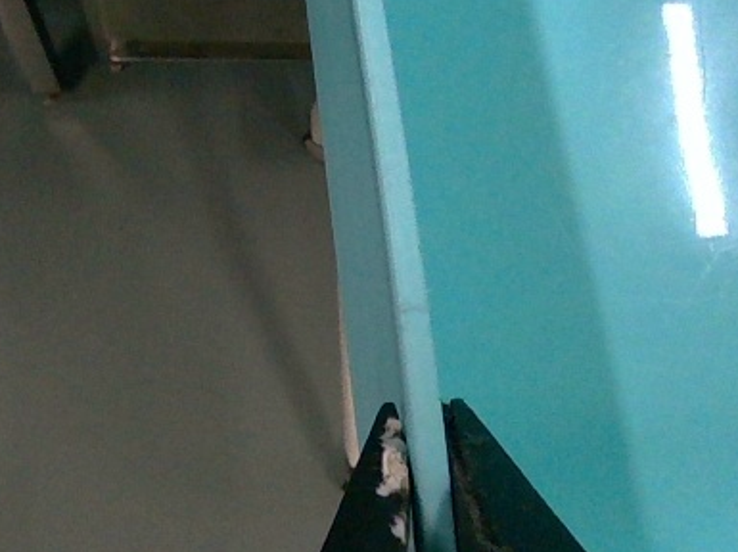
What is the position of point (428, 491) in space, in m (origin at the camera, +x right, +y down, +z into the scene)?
(0.006, 0.023, 0.083)

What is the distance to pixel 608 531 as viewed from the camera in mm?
191

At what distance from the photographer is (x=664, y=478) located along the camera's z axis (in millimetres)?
197

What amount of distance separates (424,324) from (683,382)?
0.135 meters

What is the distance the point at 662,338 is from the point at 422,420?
0.451 feet

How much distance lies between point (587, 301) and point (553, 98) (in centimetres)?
5.6

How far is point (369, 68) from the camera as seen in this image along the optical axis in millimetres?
88

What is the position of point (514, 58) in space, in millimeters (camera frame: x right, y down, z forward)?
(39, -59, 210)

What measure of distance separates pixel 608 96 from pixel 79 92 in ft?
3.159

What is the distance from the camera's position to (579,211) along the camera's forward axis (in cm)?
20.5

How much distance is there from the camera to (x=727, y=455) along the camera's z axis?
0.201 metres

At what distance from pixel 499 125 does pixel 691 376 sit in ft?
0.270

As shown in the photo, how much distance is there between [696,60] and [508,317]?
0.094 m

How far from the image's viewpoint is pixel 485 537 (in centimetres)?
7.5

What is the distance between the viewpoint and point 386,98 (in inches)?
3.46

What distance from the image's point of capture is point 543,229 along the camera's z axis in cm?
20.3

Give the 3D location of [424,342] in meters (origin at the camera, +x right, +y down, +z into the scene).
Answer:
(0.006, 0.008, 0.091)

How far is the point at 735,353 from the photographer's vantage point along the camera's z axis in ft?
0.676
